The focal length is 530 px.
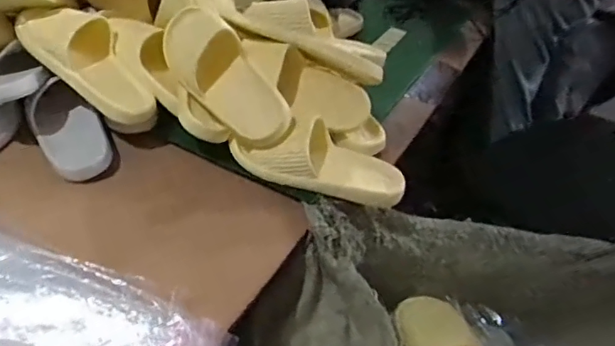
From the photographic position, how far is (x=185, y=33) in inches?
32.15

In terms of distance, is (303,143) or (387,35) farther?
(387,35)

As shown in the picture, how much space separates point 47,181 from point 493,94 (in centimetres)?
130.9

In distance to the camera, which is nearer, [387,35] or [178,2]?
[178,2]

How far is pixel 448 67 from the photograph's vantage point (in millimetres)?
1296

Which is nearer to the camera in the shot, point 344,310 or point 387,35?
point 344,310

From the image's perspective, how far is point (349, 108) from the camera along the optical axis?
0.871m

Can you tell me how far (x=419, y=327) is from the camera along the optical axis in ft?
2.952

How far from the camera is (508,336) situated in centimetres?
94.3

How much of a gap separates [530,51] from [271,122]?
989 millimetres

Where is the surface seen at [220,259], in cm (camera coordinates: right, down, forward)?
(-11.9, 11.8, 72.3)

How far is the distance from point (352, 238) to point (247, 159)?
188 mm

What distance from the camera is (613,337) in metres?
0.993

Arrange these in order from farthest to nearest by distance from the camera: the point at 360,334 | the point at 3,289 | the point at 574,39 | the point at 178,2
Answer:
the point at 574,39
the point at 178,2
the point at 360,334
the point at 3,289

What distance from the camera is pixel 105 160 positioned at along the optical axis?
2.408ft

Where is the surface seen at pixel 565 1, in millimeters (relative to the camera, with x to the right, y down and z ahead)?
(611, -409, 1348)

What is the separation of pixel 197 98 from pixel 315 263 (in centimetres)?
29.8

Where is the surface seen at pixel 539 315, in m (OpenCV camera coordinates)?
(0.416, 0.257, 1.000)

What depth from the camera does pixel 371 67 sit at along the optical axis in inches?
32.02

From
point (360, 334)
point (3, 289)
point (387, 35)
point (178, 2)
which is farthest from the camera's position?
point (387, 35)

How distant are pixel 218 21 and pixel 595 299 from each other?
0.758m

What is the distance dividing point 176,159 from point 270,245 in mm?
198

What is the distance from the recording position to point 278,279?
72.3 centimetres
